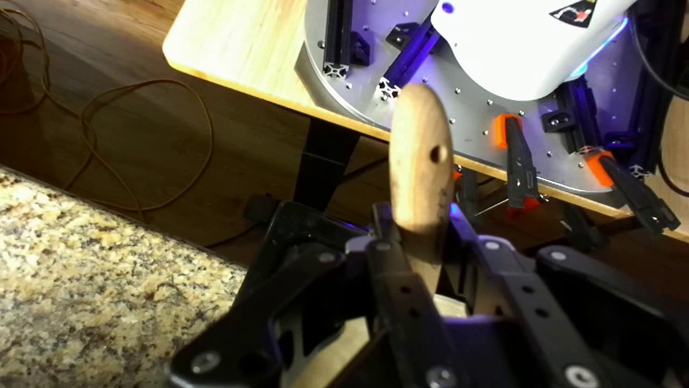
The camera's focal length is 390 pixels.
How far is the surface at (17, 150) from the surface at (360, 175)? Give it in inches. approx. 41.5 inches
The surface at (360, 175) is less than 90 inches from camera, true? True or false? true
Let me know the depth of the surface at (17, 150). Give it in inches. approx. 46.6 inches
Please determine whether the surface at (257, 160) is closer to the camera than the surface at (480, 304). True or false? false
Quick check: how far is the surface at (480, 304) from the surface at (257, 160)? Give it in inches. approx. 49.3 inches
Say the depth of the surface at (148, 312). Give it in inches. approx. 14.0 inches
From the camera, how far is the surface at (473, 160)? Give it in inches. approx. 17.1 inches
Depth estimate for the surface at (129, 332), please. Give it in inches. approx. 13.7 inches
